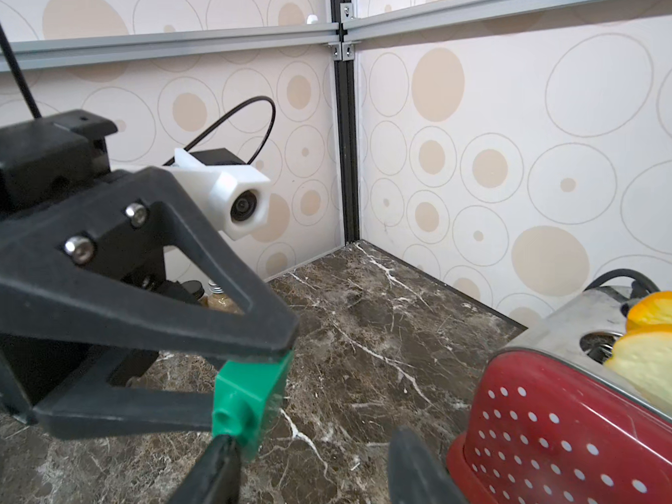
Question: What's the as-the-crow-flies distance from the brick at (250, 405) to the spot at (436, 83) in m?
Answer: ~0.606m

Question: Determine the distance from the spot at (32, 15) to the spot at (421, 321). Use m.
Answer: ~0.681m

Question: Can you measure the spot at (132, 226) to the spot at (544, 81) in m?
Answer: ~0.529m

Question: Along the optical axis, what's the offset from the spot at (132, 226) to the spot at (577, 161) in m?
Answer: ~0.355m

